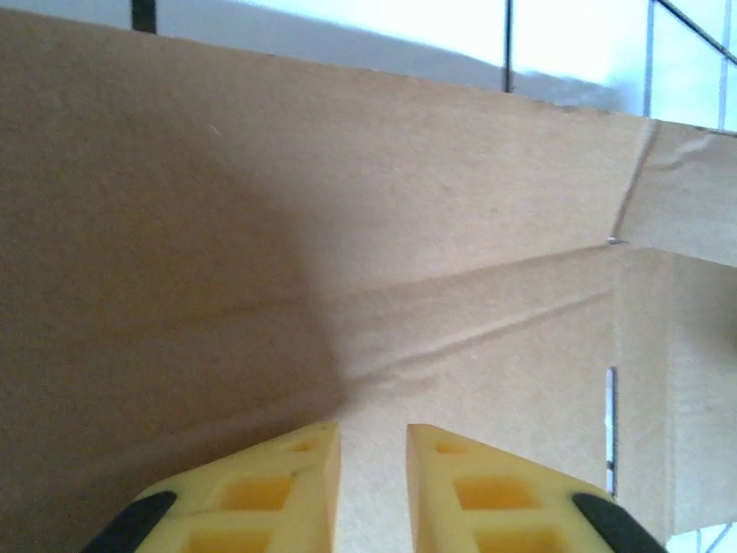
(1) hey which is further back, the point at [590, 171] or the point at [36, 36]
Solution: The point at [590, 171]
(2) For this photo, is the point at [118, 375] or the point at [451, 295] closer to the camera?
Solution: The point at [118, 375]
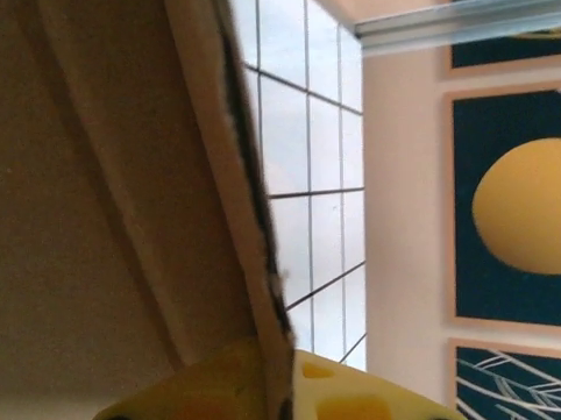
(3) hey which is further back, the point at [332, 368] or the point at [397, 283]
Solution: The point at [397, 283]
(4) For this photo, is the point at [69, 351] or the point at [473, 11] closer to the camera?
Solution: The point at [69, 351]
